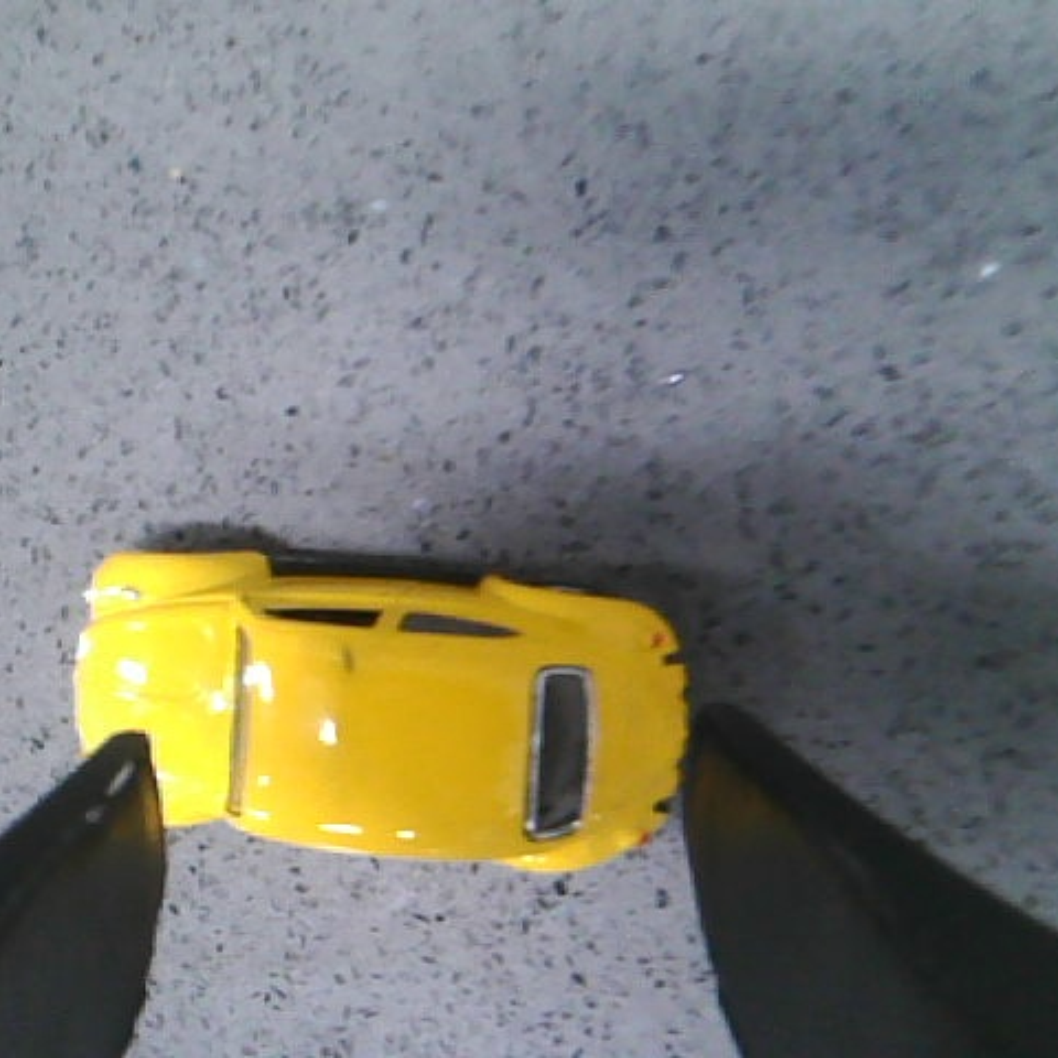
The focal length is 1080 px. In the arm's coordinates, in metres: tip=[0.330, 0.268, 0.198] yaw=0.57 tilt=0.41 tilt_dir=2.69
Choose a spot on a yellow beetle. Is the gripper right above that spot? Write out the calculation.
Yellow beetle: pixel (355, 710)
Where the gripper would land: (510, 709)
Offset right in the image: about -0.024 m
Offset up in the image: about 0.000 m
Image right, in the arm's axes = (cos(yaw), sin(yaw)) = (cos(0.57), sin(0.57)) = (0.842, 0.540)
Image up, in the arm's axes = (-sin(yaw), cos(yaw)) = (-0.540, 0.842)
Move = offset right * image right + offset up * image up = -0.024 * (0.842, 0.540) + 0.000 * (-0.540, 0.842) = (-0.020, -0.013) m
New position = tip + move = (0.330, 0.268) + (-0.020, -0.013) = (0.310, 0.255) m
Distance to move = sqrt((-0.020)^2 + (-0.013)^2) = 0.024 m
Lined up (within 0.02 m)? 0.024 >= 0.02, so no
